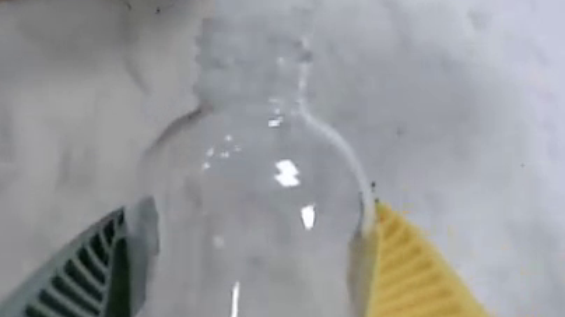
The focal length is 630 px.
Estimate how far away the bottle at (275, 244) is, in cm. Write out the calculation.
Real size ≈ 4.0 cm
Endpoints: (159, 236), (348, 250)
Apparent size = sqrt((348 - 159)^2 + (250 - 236)^2) = 190 px
Distance = focal length * real size / apparent size = 630 * 4.0 / 190 = 13.3 cm
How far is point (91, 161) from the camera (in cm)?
17.3
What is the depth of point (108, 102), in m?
0.181
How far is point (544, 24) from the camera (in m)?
0.226
